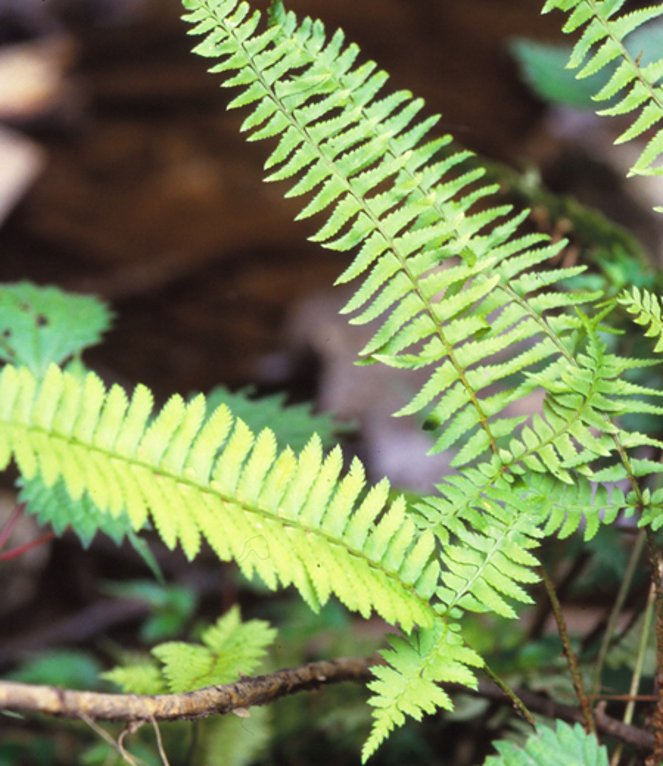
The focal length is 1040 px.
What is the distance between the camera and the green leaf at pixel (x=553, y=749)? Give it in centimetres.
39.0 centimetres
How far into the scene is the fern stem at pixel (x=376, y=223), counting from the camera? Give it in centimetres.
42.2 centimetres
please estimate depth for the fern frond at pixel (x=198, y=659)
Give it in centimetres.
44.1 centimetres
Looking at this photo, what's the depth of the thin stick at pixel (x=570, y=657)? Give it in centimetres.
43.5 centimetres
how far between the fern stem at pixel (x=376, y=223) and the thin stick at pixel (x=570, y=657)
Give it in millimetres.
197 millimetres
